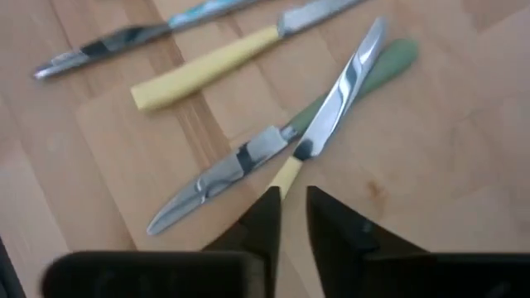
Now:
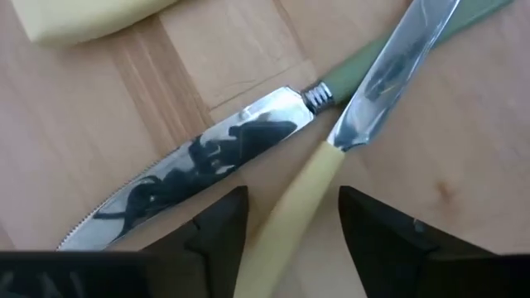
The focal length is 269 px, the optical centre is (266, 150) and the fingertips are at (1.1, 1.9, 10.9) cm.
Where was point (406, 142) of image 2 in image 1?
[347, 157]
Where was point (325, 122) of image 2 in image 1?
[292, 146]
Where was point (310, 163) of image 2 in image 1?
[281, 170]
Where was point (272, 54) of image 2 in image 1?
[264, 107]
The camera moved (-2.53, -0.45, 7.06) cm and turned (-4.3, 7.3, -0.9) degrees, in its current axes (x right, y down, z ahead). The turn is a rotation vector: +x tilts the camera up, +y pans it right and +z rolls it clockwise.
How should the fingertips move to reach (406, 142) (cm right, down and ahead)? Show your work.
Same point in image 1: (347, 157)
Lens distortion: small
Without the rotation = (347, 157) rotated by (4.3, -7.3, 0.9) degrees = (311, 138)
Shift in x = 311 - 406 = -95 px
Pixels from centre = 311 - 266 = 45 px
Depth = (focal length * move right - pixels from centre * move ahead) / shift = (269 * (-2.53) - 45 * 7.06) / (-95) = (-680.57 - 317.7) / (-95) = -998.27 / (-95) = 10.5 cm
Right of the camera = (x - centre x) * depth / focal length = (406 - 266) * 10.5 / 269 = 5.5 cm
Down from the camera = (y - centre y) * depth / focal length = (142 - 150) * 10.5 / 269 = -0.3 cm
From the fingertips = (right, down, depth) - fingertips = (5.5, -0.3, 10.5) - (1.1, 1.9, 10.9) = (4.4, -2.2, -0.4) cm
Between the fingers? no
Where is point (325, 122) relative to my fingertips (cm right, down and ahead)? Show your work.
Same point in image 1: (292, 146)
Lens distortion: small
Without the rotation = (292, 146) rotated by (4.3, -7.3, 0.9) degrees = (258, 126)
Shift in x = 258 - 325 = -67 px
Pixels from centre = 258 - 266 = -8 px
Depth = (focal length * move right - pixels from centre * move ahead) / shift = (269 * (-2.53) - (-8) * 7.06) / (-67) = (-680.57 - (-56.48)) / (-67) = -624.09 / (-67) = 9.3 cm
Right of the camera = (x - centre x) * depth / focal length = (325 - 266) * 9.3 / 269 = 2.0 cm
Down from the camera = (y - centre y) * depth / focal length = (122 - 150) * 9.3 / 269 = -1.0 cm
From the fingertips = (right, down, depth) - fingertips = (2.0, -1.0, 9.3) - (1.1, 1.9, 10.9) = (0.9, -2.9, -1.6) cm
Between the fingers? no
